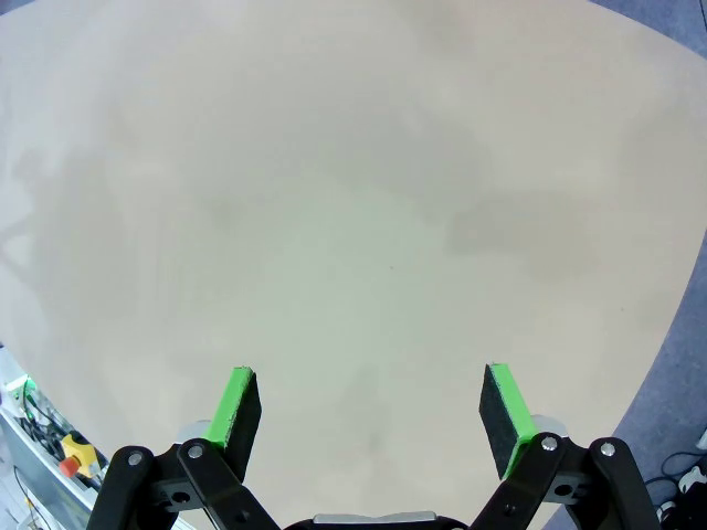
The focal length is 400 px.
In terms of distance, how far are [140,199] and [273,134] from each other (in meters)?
0.151

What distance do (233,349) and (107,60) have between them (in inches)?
12.93

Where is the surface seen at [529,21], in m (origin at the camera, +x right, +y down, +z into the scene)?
(0.112, -0.160, 0.203)

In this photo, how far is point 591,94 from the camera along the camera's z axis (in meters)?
0.200

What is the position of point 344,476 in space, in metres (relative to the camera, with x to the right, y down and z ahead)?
(-0.009, 0.170, 0.302)

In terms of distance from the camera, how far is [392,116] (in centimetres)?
24.3

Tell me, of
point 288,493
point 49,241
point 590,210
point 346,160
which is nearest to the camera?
point 590,210

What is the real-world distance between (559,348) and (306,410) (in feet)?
0.633

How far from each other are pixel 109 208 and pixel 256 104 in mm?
194

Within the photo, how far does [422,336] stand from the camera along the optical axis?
0.261m

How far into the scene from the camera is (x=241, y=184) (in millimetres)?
287

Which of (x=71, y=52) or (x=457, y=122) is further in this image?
(x=71, y=52)

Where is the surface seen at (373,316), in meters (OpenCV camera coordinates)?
(0.013, 0.030, 0.269)

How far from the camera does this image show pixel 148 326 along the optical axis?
347mm

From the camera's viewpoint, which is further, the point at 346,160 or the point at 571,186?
the point at 346,160

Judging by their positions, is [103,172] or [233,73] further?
[103,172]

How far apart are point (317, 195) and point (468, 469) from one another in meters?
0.228

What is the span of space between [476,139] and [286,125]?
13.1 centimetres

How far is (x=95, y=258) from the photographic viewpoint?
1.189ft

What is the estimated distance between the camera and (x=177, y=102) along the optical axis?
0.971 feet

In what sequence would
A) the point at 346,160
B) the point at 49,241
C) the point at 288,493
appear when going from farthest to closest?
the point at 49,241
the point at 288,493
the point at 346,160

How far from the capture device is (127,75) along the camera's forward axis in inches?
12.32

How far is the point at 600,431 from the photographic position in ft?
0.752
